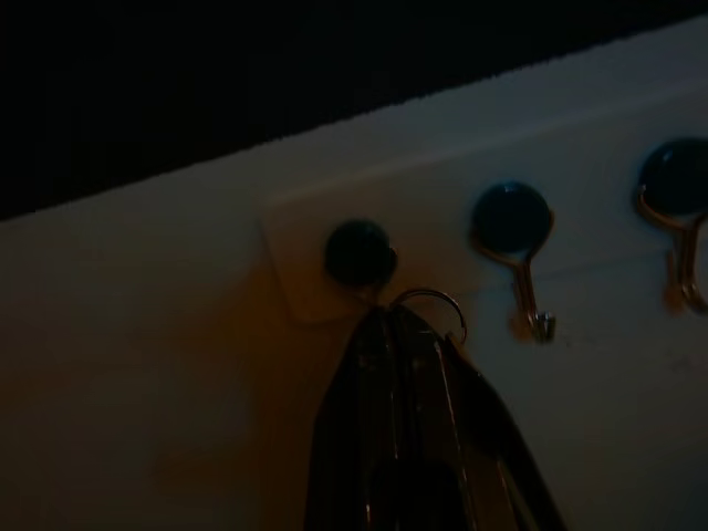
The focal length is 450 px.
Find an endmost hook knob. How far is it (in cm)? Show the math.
Location: (360, 250)
Opposite edges: (324, 253), (395, 253)
Size in pixels = 395 - 324 = 71 px
Actual size ~ 2.1 cm
Depth = focal length * actual size / size in pixels = 450 * 2.1 / 71 = 13.3 cm
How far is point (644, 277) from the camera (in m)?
0.131
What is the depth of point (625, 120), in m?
0.126
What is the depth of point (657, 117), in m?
0.125
